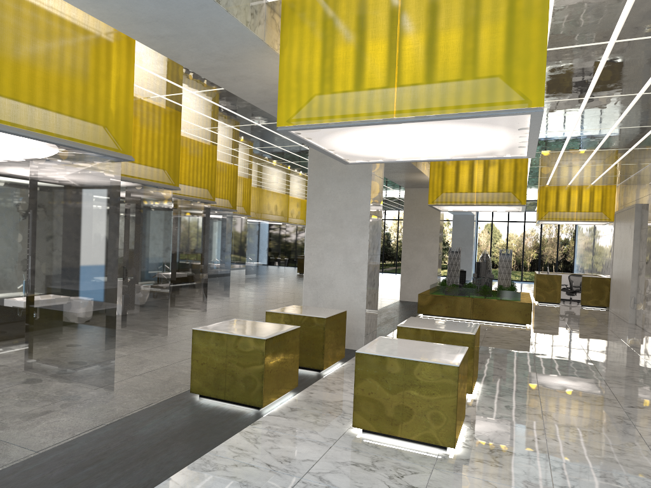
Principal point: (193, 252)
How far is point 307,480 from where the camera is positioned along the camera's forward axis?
5968 mm

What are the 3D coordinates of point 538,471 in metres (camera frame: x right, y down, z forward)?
(4.10, 2.61, 6.47)

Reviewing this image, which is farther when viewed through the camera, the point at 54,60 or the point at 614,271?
the point at 614,271

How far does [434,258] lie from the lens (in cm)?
2520

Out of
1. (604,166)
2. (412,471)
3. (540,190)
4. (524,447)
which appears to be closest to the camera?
(412,471)

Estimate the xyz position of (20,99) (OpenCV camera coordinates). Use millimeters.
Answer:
(-2224, -1972, 6997)

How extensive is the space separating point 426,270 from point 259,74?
1946 cm

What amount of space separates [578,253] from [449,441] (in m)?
42.5

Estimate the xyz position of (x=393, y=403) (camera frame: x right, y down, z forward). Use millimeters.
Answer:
(2639, 2003, 7196)

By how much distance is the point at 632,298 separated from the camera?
20530mm

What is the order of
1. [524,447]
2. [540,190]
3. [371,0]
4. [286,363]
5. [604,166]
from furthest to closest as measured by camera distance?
[540,190]
[604,166]
[286,363]
[524,447]
[371,0]

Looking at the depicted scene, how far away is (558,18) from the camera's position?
24.9ft

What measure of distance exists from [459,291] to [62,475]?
18044mm

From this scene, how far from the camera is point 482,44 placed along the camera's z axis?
6115mm

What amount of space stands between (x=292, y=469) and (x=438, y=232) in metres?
21.7

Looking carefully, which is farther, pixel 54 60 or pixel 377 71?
pixel 54 60

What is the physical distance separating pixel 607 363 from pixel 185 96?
1190 centimetres

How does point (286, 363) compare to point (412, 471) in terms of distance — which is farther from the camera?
point (286, 363)

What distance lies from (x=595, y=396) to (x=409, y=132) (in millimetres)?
6691

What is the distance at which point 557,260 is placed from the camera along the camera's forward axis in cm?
4387

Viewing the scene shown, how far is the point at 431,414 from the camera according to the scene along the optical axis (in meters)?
6.96

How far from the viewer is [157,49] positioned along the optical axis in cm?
795

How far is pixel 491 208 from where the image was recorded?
2009 cm
